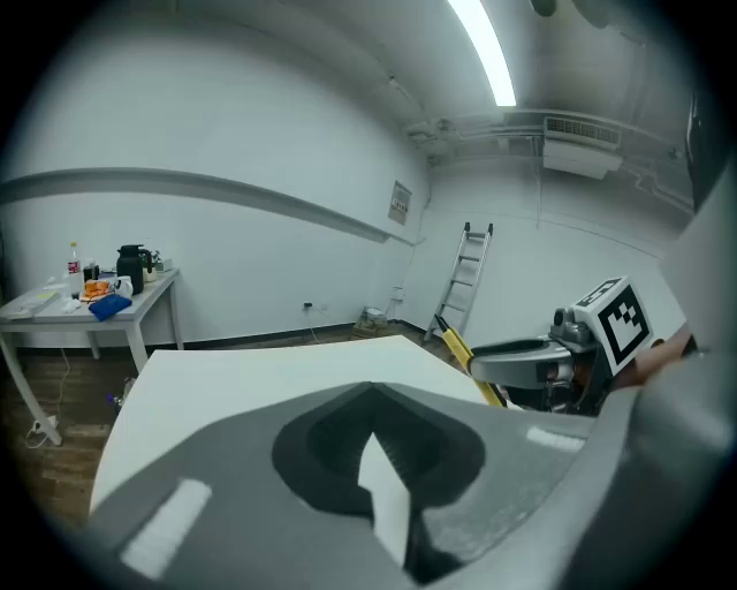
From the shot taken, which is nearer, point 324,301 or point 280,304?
point 280,304

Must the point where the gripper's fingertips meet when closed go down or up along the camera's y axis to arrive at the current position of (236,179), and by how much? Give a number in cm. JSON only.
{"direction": "up", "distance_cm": 95.4}

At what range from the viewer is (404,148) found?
194.5 centimetres

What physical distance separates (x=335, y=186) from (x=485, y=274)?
6.668ft

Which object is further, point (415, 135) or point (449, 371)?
point (415, 135)

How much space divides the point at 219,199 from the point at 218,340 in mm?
1235

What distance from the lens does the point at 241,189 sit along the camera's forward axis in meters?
1.13

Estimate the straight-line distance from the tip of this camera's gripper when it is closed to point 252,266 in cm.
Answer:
168.2

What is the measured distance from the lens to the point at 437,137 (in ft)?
5.93

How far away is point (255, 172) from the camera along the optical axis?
42.52 inches

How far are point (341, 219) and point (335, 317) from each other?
117.1 centimetres

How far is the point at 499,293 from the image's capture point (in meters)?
1.85

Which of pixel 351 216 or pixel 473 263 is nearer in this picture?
pixel 351 216

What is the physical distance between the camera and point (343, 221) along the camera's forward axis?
1.85 meters

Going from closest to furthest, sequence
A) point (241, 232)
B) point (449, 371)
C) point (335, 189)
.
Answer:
point (449, 371)
point (241, 232)
point (335, 189)

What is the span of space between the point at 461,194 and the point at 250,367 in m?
2.90

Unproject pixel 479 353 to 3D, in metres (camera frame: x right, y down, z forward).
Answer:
(0.142, 0.076, 0.197)

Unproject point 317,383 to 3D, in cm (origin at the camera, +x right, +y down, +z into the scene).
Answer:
(-12.1, 20.5, 36.6)

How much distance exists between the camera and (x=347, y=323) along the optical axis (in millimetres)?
2283

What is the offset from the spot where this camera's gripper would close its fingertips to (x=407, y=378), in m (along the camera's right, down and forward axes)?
(0.093, 0.177, 0.331)

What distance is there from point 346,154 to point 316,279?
1.37m

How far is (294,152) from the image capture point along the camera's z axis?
1210 millimetres

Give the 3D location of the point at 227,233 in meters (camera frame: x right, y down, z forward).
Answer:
(-1.184, -0.508, 1.163)

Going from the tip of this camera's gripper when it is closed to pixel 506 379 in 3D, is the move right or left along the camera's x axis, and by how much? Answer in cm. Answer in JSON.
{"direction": "right", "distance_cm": 12.1}

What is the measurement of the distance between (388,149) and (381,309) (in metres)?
2.21

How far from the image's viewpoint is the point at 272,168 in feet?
3.79

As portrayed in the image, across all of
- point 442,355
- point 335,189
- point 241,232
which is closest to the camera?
point 241,232
